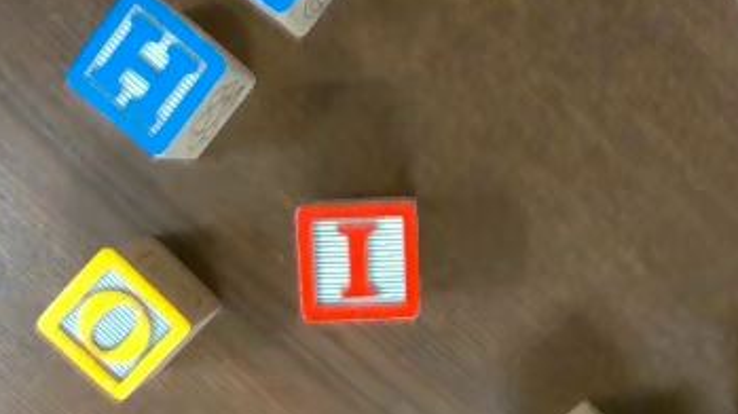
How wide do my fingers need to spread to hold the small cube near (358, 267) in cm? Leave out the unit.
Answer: 2.9
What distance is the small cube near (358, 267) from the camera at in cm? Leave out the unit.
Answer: 17.1
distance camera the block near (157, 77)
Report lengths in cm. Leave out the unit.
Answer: 16.4
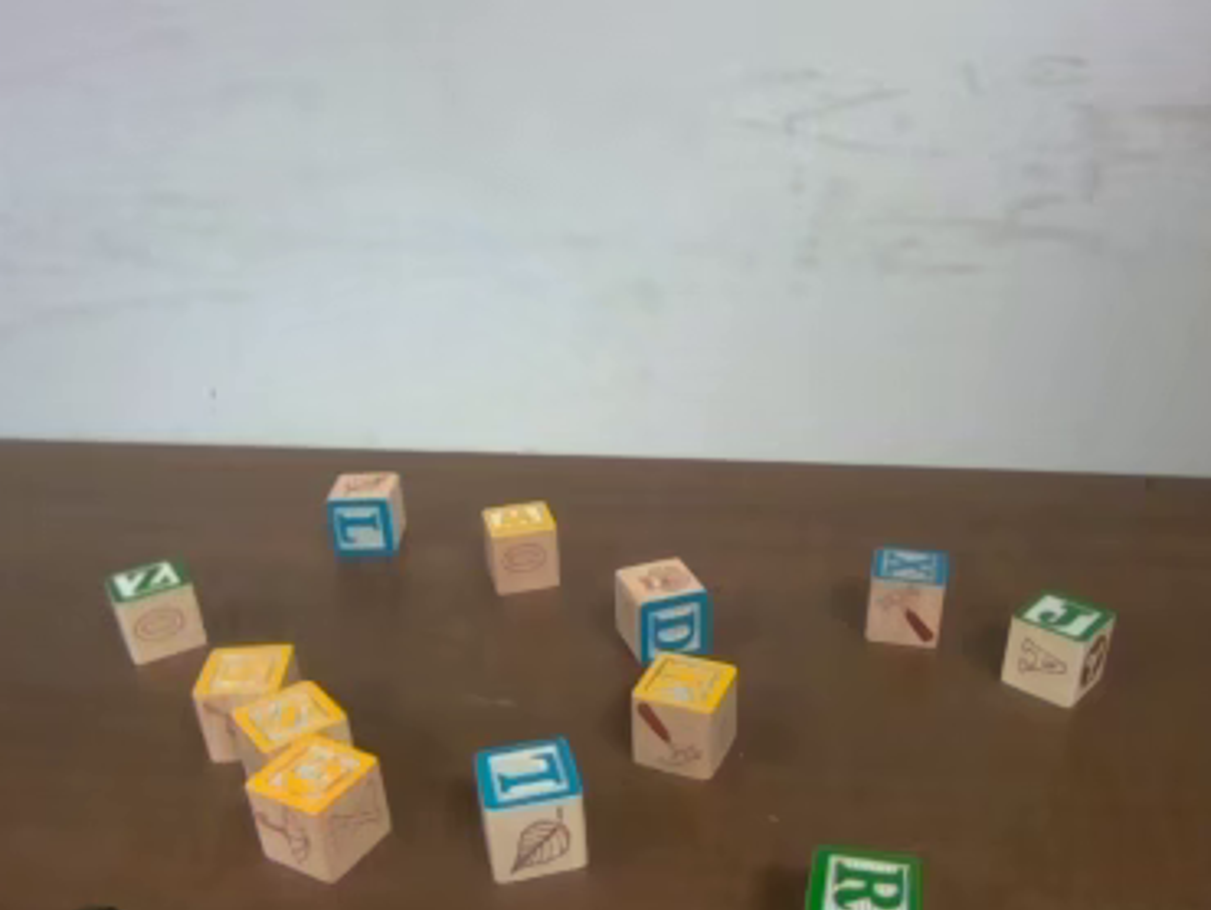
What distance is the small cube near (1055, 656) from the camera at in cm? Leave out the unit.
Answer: 41.3
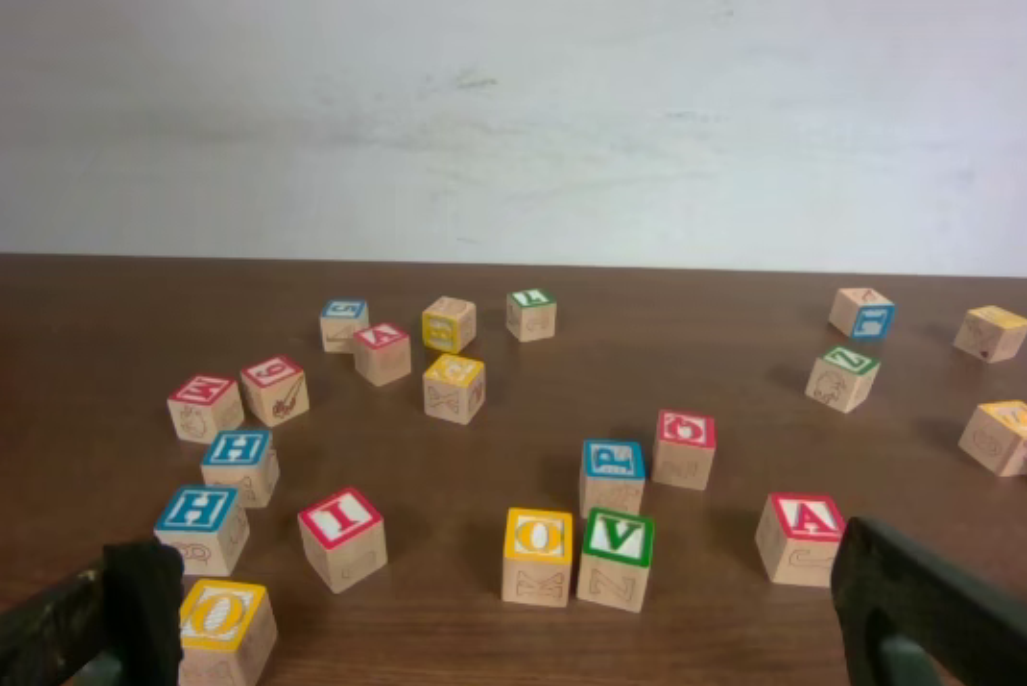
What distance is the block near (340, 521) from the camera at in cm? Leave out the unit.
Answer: 28.7
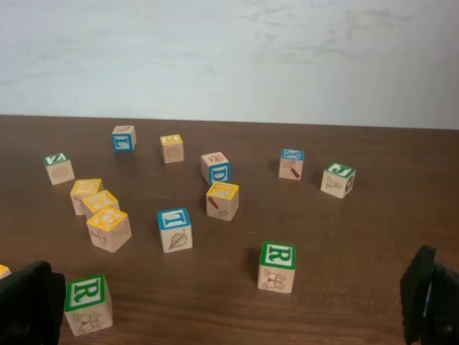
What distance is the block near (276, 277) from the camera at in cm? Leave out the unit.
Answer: 28.5
